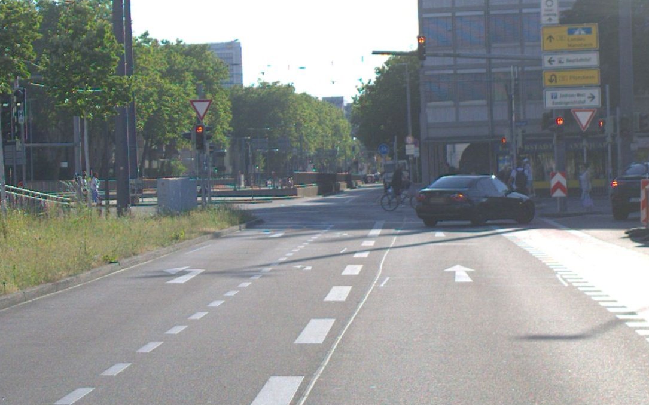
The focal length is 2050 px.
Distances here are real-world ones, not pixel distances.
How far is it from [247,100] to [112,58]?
19.9 m

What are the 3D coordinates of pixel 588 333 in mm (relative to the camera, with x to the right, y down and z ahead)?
(2511, 1237, 19666)

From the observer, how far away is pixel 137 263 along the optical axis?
3228cm

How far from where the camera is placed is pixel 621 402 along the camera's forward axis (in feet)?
45.7

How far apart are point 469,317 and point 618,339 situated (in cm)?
291

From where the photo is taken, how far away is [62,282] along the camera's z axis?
26.4 m

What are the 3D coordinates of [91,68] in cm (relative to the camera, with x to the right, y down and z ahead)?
(-546, -313, 4787)

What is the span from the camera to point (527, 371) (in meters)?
16.0

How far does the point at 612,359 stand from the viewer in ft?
55.6

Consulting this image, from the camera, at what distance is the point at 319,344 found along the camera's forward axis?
18.4 metres

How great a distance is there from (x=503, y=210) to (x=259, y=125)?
44.7 ft

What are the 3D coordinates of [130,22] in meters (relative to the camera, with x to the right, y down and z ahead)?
(-4.61, -4.26, 48.66)

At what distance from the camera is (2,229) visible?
37.6m

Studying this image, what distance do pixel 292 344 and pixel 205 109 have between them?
4999cm

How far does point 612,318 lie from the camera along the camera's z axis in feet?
70.0

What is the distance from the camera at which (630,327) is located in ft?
67.1
